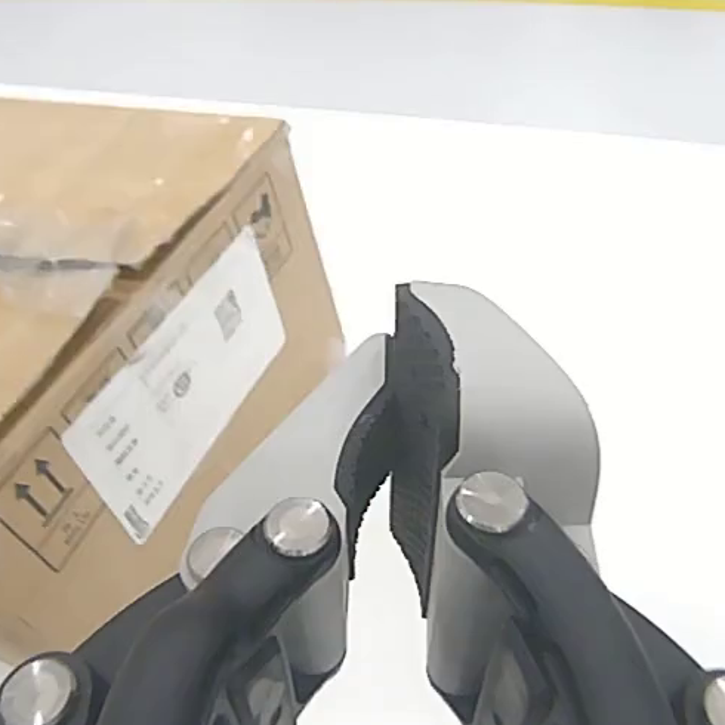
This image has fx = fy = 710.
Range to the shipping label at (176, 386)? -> roughly 30.1 centimeters
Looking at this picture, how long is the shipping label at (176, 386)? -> roughly 12.4 centimeters
